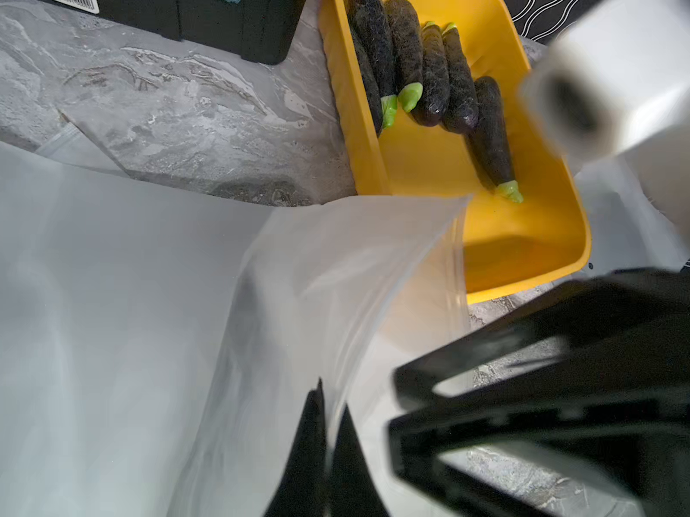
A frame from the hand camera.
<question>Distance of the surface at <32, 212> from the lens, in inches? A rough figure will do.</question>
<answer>Roughly 7 inches</answer>
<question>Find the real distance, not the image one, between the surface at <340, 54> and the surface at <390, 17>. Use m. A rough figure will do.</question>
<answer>Roughly 0.12 meters</answer>
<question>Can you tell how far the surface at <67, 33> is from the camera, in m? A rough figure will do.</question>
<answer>Roughly 0.21 meters</answer>
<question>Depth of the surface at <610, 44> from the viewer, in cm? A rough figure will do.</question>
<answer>Roughly 7 centimeters</answer>
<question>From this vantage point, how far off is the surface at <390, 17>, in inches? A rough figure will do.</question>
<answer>Roughly 13 inches</answer>
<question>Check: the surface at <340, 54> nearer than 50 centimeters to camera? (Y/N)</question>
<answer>Y</answer>
